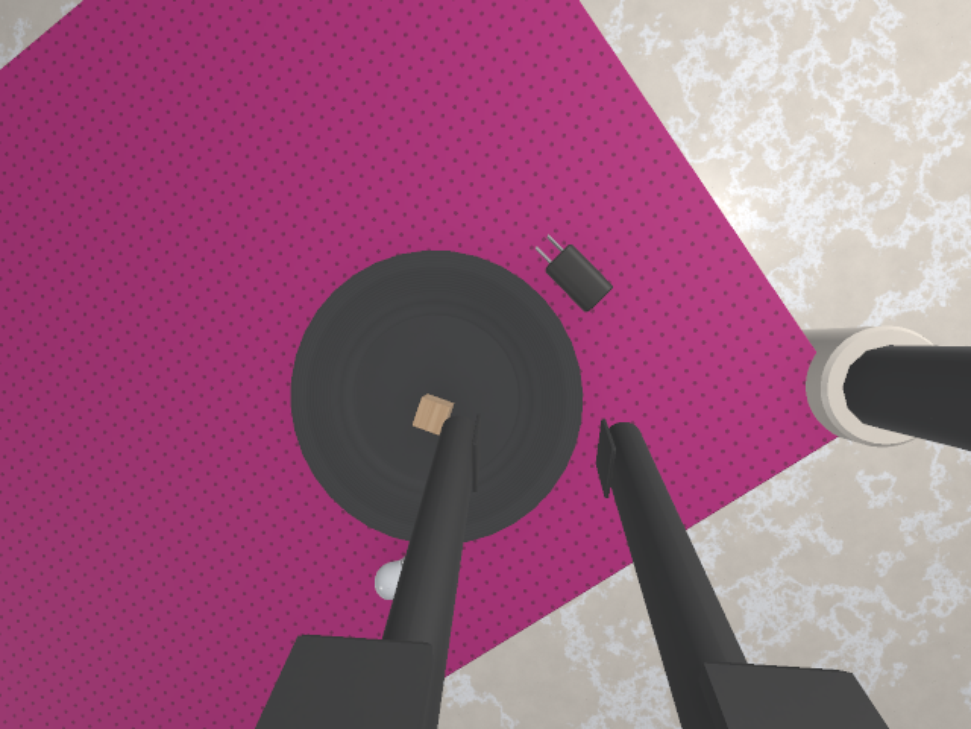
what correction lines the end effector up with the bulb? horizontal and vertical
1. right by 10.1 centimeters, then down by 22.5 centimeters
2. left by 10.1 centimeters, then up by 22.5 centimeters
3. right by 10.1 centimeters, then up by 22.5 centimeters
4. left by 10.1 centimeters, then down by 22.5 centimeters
4
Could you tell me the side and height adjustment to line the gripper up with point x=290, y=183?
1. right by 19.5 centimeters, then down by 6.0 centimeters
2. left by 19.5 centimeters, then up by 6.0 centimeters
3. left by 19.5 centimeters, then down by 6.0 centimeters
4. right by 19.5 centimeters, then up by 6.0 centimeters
2
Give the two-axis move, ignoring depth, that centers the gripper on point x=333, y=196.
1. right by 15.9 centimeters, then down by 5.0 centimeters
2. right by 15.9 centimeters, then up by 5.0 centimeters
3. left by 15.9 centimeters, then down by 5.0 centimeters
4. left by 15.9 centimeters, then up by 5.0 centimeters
4
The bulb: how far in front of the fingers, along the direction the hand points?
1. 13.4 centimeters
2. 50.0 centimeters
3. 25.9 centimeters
1
